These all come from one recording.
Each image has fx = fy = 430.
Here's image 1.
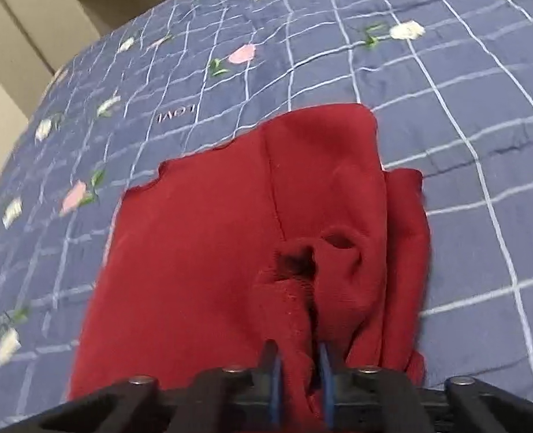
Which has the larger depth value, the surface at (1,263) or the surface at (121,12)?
the surface at (121,12)
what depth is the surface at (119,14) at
169.2 centimetres
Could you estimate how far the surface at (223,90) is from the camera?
52.9 centimetres
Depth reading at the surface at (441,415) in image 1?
8.1 centimetres
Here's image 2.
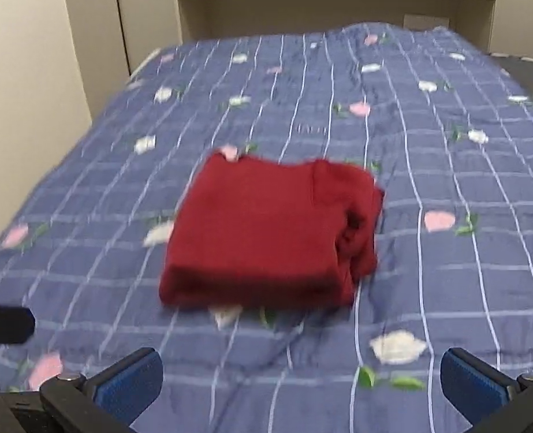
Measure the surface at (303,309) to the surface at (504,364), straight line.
20.4 centimetres
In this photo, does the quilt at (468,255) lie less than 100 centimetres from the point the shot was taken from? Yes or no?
yes
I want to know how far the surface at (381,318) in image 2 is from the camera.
41.0 centimetres
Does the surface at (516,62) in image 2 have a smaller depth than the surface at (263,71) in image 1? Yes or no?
no
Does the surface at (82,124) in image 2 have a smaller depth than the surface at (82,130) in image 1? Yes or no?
no
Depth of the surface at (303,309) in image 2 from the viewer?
41.6 centimetres
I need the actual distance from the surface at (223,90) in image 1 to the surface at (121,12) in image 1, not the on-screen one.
153.5 centimetres
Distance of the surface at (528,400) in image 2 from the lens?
7.0 centimetres
